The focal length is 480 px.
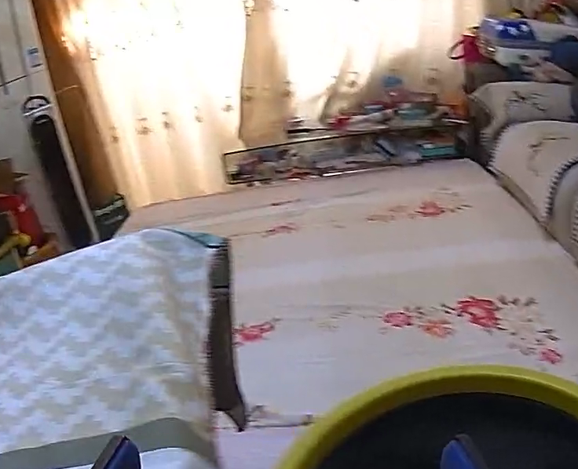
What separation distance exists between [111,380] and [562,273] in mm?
1313

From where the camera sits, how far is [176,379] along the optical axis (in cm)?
27.4

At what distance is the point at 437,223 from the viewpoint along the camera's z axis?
5.562 feet

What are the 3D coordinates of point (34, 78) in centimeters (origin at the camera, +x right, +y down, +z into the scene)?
(-135.8, -90.8, 228.2)

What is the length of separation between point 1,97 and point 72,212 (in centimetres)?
78.4

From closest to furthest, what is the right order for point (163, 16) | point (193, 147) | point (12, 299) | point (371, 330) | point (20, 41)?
point (12, 299)
point (371, 330)
point (20, 41)
point (163, 16)
point (193, 147)

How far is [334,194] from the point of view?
219.0cm

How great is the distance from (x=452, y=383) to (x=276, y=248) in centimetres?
145.7

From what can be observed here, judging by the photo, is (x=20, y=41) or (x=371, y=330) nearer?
(x=371, y=330)

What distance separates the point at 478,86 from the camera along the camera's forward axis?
7.063ft

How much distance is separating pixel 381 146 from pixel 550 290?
1.427 m

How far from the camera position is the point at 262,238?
1.855 meters

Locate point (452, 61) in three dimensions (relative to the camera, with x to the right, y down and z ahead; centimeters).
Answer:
(92.2, -102.6, 255.2)

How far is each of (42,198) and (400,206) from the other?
1.808 m

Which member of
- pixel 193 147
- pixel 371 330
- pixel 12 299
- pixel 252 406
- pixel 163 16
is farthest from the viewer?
pixel 193 147

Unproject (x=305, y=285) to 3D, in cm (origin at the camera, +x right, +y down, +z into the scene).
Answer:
(5.1, 15.2, 144.9)

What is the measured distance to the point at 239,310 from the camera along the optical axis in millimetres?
1380

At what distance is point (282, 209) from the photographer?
83.92 inches

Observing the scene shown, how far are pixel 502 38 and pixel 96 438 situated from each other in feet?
7.380

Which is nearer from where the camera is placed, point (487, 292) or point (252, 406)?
point (252, 406)

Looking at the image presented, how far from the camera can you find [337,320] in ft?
4.074

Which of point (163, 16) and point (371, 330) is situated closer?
point (371, 330)

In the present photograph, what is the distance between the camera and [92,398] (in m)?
0.269
